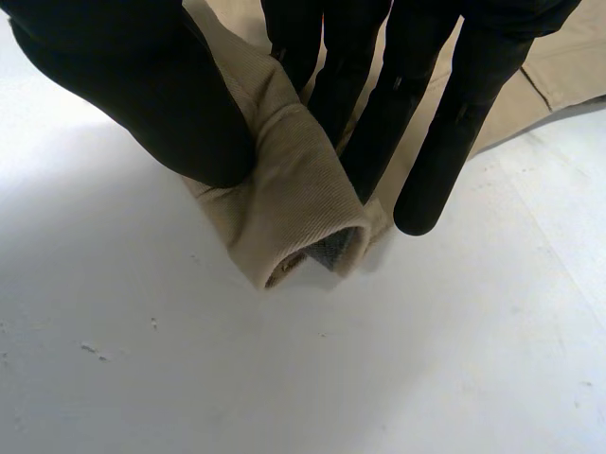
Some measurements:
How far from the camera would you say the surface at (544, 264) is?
18.2 cm.
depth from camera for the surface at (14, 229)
10.6 cm.
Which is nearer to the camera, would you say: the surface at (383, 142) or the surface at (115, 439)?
The surface at (115, 439).
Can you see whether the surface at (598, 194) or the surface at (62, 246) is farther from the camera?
The surface at (598, 194).
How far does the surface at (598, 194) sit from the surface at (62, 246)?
27.8 cm.
